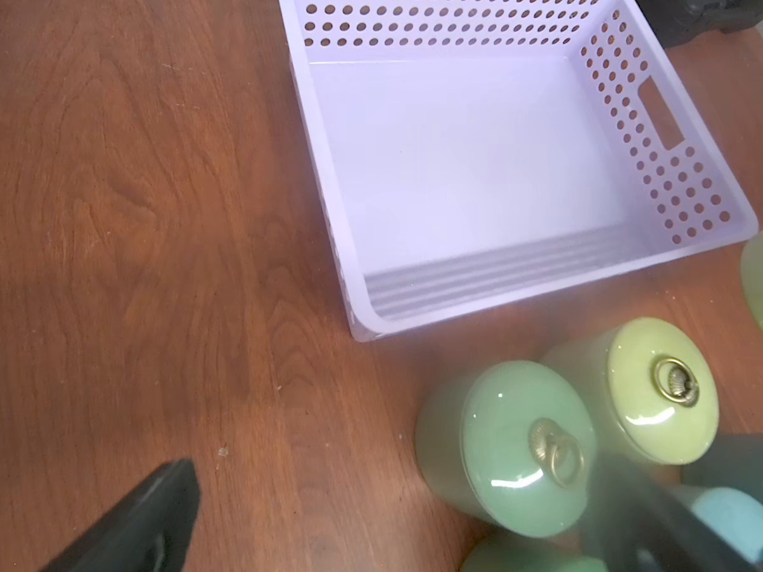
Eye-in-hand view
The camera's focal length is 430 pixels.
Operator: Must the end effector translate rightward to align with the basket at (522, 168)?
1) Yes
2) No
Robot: 1
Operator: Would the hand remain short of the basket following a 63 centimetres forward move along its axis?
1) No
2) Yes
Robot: 1
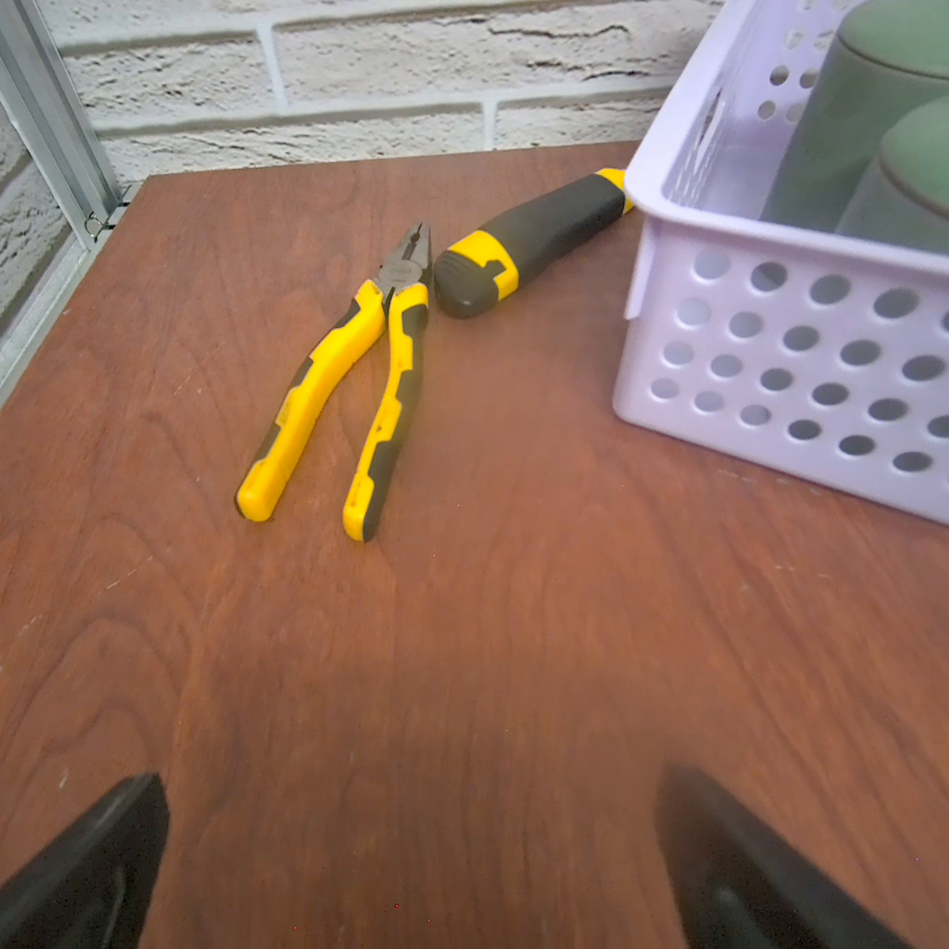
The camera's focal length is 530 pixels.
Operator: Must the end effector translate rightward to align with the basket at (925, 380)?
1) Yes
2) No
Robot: 1
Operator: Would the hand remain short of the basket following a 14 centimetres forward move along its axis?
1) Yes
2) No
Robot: 2
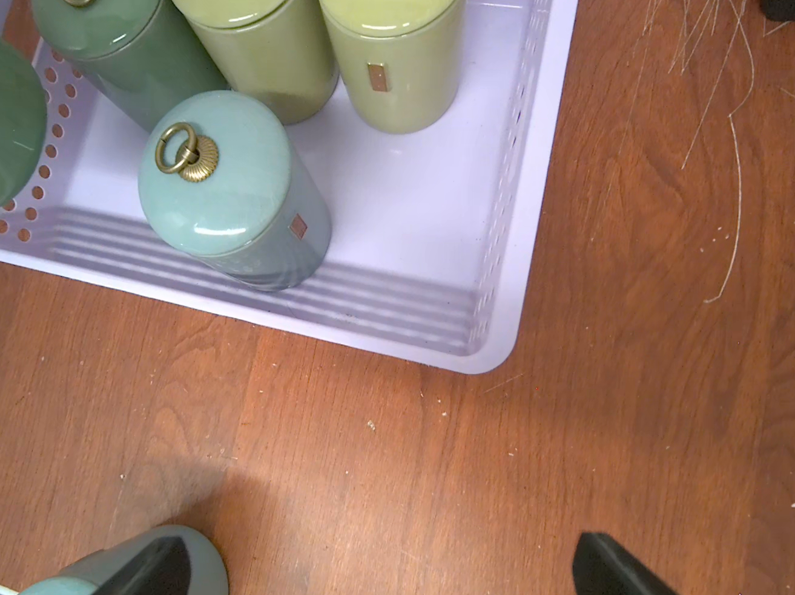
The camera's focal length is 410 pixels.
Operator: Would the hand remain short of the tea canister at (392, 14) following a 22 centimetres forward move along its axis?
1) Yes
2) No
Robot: 2
